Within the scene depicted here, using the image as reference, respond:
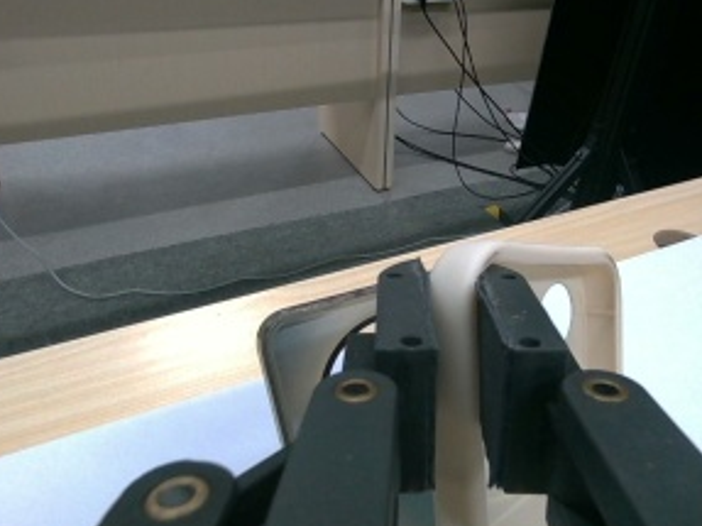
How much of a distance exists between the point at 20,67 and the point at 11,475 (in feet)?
4.280

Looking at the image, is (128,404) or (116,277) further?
(116,277)

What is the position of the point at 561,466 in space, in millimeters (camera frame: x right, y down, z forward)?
(29, 28, 69)

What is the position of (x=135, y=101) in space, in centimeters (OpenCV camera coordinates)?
(-54.2, -41.0, 141.0)

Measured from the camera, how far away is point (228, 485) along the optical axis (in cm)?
5.8

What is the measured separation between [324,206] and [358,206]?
0.110 meters

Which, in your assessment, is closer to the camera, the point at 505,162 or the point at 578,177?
the point at 578,177

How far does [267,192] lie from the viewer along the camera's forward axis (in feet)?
5.990

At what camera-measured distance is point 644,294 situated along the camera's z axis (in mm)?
355

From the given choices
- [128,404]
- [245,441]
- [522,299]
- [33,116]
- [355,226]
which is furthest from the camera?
[355,226]

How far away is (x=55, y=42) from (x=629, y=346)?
1396mm

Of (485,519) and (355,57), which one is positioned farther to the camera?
(355,57)

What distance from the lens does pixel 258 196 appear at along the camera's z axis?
1.807 meters

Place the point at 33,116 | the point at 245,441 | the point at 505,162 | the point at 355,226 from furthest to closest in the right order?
the point at 505,162 → the point at 355,226 → the point at 33,116 → the point at 245,441

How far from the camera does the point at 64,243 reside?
161.0 cm

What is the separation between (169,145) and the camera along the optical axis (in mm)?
2150

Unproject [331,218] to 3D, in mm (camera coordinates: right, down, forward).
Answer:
(-57, -137, 1680)

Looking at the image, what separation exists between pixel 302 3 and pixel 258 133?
87.3cm

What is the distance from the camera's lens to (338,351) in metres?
0.154

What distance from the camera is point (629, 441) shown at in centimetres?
5.7

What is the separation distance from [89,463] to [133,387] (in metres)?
0.068

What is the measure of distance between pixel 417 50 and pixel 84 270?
3.665 ft

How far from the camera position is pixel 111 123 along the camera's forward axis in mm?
1425
